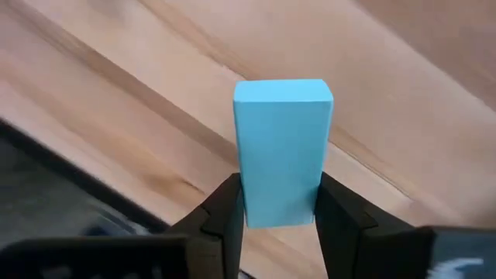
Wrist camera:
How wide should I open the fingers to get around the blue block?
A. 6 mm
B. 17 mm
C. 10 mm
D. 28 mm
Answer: D
